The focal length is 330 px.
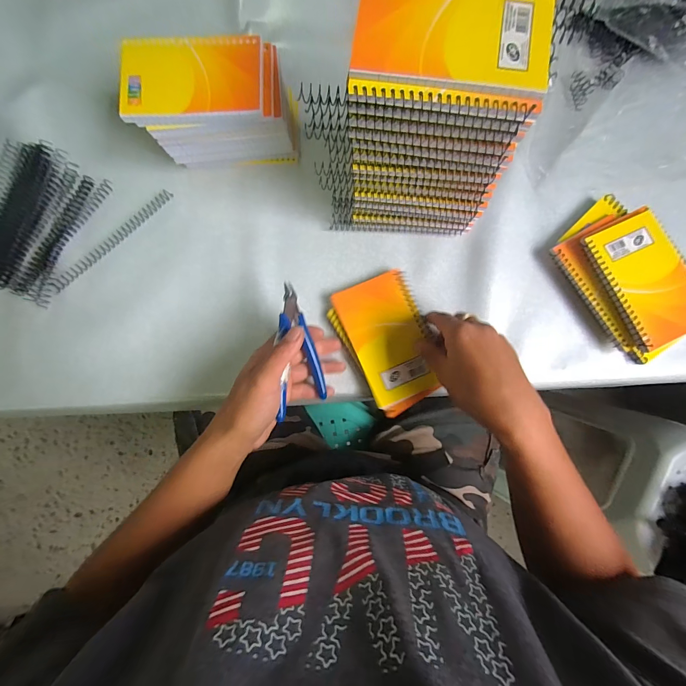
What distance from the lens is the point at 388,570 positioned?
0.675 ft

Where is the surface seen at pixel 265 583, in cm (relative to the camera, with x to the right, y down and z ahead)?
(-4.7, 14.6, 19.8)

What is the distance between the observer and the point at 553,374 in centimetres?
35.2

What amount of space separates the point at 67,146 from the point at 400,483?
52.1cm

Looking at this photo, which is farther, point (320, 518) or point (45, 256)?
point (45, 256)

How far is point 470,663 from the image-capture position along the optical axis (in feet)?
0.54

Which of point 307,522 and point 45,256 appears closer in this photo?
point 307,522

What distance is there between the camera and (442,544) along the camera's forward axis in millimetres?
234

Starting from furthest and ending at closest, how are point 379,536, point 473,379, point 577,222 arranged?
point 577,222 → point 473,379 → point 379,536

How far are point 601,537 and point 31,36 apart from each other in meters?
0.78

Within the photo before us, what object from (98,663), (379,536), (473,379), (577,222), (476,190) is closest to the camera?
(98,663)

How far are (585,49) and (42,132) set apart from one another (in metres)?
0.64

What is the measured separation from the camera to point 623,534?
0.59 m

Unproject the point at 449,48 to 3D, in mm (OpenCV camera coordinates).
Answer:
(71, -197, 218)

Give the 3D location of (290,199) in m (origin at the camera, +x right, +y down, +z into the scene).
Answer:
(-0.062, -0.169, 0.384)

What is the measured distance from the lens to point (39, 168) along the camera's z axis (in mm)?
370

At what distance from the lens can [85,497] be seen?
3.727 ft

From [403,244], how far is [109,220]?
0.34 metres

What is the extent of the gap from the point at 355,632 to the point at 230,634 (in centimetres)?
6.7

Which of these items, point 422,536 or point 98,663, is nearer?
point 98,663

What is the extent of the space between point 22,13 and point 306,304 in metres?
0.49

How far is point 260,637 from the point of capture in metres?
0.17

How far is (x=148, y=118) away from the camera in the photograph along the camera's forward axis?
307mm
